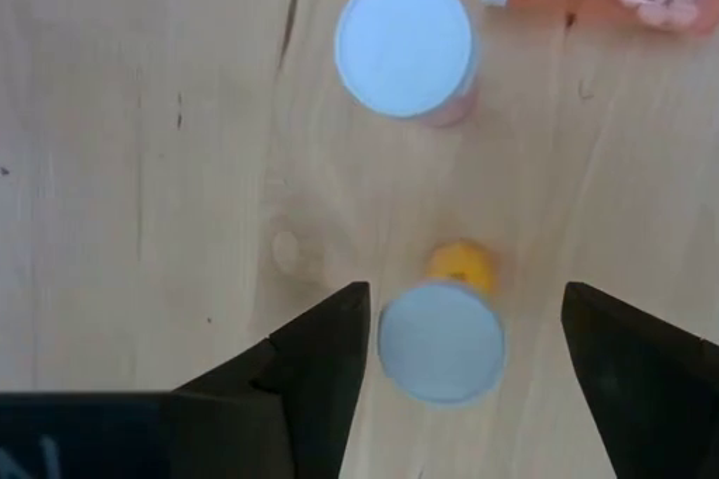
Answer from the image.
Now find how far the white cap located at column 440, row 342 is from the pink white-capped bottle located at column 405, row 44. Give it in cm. Roughly 7.6 centimetres.
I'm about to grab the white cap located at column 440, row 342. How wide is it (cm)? Approximately 3.4 centimetres.
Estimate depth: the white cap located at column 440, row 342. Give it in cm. 12.3 centimetres from the camera.
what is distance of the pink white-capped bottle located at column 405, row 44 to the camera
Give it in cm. About 8.6 centimetres.
